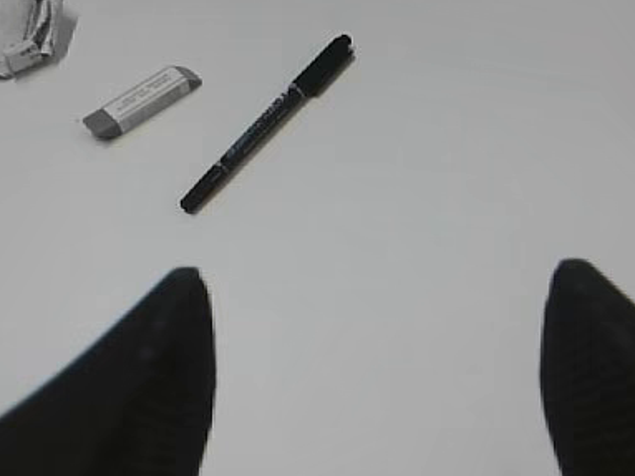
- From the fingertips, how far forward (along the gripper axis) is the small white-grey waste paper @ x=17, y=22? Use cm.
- 34.8 cm
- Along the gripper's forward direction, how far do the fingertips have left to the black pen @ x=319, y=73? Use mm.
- 326 mm
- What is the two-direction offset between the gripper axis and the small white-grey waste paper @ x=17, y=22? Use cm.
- left by 19.5 cm; down by 4.5 cm
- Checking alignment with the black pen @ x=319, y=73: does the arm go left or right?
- left
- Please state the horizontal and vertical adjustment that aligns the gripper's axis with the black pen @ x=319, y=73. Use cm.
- left by 2.9 cm; down by 6.9 cm
